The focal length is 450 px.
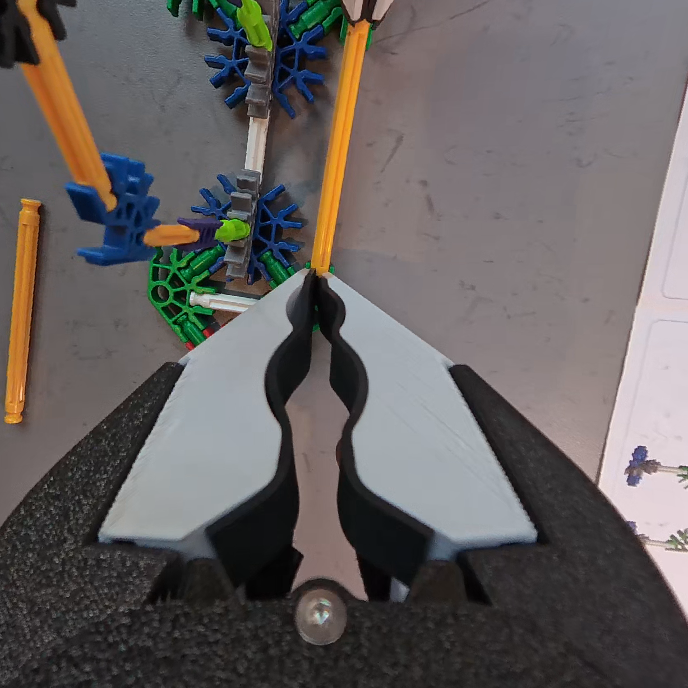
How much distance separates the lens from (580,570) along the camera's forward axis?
6.3cm

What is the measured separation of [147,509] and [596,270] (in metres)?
0.155

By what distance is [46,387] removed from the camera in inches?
6.80

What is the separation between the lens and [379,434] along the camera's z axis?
0.081 meters

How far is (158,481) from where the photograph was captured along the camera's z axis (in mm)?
71

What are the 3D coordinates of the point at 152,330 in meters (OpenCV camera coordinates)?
(-0.073, -0.005, 0.167)

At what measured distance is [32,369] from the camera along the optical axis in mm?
171

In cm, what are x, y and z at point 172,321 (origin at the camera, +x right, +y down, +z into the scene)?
(-6.1, -0.8, 15.6)

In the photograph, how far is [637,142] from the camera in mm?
148

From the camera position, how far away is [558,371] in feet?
0.548

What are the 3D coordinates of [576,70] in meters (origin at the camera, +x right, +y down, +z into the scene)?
(0.073, -0.086, 0.143)

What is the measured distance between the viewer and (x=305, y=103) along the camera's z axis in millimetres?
146

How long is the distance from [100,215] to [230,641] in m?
0.055

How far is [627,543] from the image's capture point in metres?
0.067

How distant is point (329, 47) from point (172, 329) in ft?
0.353

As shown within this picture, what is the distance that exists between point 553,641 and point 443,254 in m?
0.124
